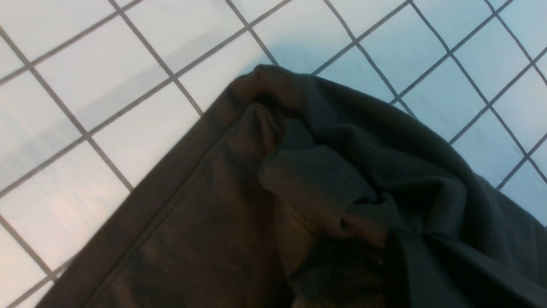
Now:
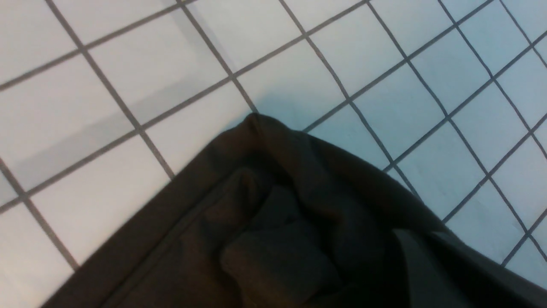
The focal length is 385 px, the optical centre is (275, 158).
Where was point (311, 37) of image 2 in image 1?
out of view
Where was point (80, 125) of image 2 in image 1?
[125, 76]
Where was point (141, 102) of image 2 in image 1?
[173, 54]
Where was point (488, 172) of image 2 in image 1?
[488, 101]
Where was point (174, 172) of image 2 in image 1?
[203, 111]
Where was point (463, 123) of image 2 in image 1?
[465, 57]
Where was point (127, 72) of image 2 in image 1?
[159, 28]
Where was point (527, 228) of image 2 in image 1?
[526, 151]
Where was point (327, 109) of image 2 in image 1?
[335, 51]
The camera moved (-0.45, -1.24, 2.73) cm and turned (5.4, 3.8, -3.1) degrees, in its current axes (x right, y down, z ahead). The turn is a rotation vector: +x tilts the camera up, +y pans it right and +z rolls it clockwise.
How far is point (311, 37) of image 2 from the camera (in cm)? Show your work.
In image 1: out of view, so can't triangulate
Depth ≈ 19.1 cm
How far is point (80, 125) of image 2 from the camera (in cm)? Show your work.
In image 1: (125, 76)
Lens distortion: small
With the camera's turn undone = (125, 76) rotated by (-5.4, -3.8, 3.1) degrees = (101, 103)
Shift in y = 103 − 125 = -22 px
Pixels from centre = 103 − 158 = -55 px
Depth = (focal length × move down − pixels from centre × move ahead) ÷ shift = (385 × (-1.24) − (-55) × 2.73) ÷ (-22) = (-477.4 − (-150.15)) ÷ (-22) = -327.25 ÷ (-22) = 14.9 cm
